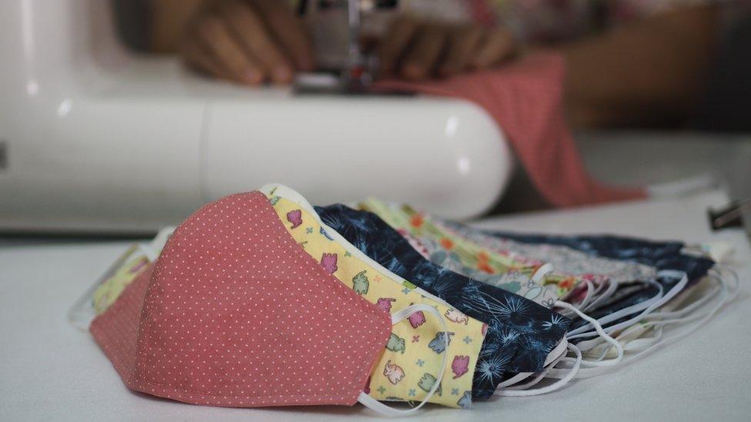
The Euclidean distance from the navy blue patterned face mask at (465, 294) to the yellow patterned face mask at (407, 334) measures 5.0cm.
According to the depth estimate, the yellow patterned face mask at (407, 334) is 68.7cm from the camera.
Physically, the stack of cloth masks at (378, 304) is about 34.5cm in length.
